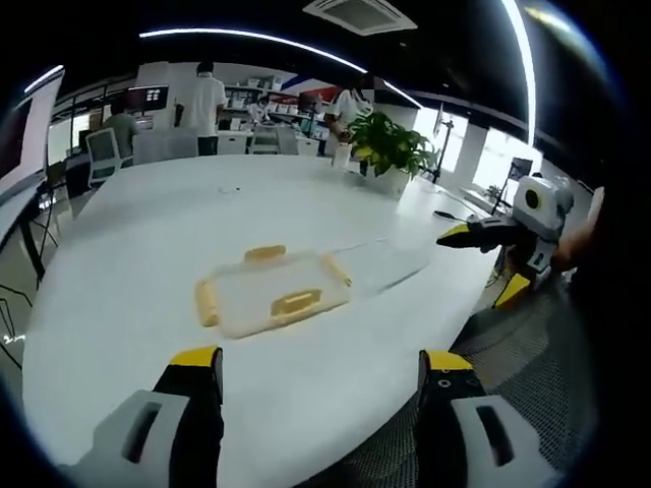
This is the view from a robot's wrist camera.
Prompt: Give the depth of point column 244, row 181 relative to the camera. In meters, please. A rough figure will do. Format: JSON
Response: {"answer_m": 0.63}

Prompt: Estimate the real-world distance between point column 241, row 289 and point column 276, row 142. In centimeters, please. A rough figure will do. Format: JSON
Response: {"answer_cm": 300}

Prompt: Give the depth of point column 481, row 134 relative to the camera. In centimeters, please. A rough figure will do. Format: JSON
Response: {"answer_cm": 386}

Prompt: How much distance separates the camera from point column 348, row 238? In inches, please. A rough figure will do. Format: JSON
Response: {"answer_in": 17}

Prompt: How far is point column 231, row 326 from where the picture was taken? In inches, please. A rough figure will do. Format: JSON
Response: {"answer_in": 8}

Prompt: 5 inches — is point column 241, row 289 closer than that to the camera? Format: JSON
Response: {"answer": false}

